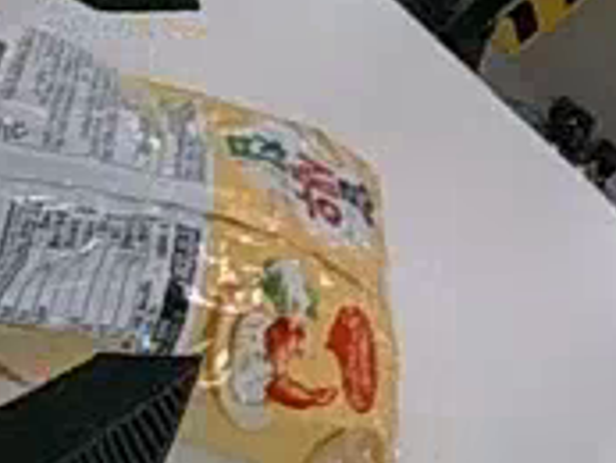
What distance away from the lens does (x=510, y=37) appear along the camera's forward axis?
2.231 metres

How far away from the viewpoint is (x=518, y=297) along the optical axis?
0.536 meters

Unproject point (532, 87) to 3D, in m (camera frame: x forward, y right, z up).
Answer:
(2.283, 0.686, 0.443)

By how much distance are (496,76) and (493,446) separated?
6.147ft

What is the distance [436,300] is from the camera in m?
0.488

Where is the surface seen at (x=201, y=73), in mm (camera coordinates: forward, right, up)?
(456, -59, 91)

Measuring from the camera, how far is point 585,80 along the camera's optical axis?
223.4cm

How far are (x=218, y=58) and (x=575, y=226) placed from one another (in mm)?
325

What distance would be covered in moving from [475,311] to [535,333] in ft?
0.194

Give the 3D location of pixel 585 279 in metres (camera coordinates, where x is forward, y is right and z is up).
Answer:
(0.593, 0.221, -0.039)

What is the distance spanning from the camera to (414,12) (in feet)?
6.841

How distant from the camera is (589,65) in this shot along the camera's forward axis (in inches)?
86.63

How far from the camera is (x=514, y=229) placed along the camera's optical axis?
22.25 inches

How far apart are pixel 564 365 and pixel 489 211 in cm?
12.2

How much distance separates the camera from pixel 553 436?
493 millimetres

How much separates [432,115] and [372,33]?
0.245ft

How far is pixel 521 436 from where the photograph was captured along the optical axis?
477 millimetres

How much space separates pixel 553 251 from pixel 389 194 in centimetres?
15.9
